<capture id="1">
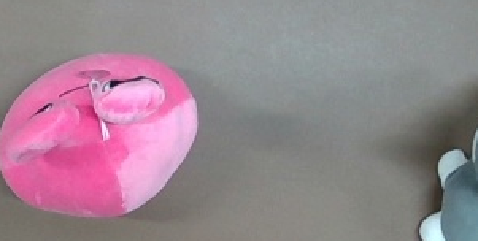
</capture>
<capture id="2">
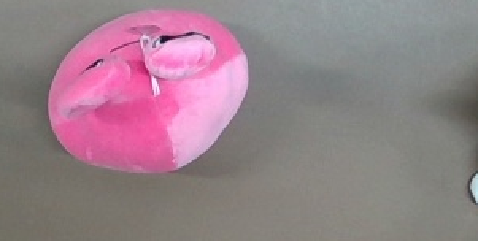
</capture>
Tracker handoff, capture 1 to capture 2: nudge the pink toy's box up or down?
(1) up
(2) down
1
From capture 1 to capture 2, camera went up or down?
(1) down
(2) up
1
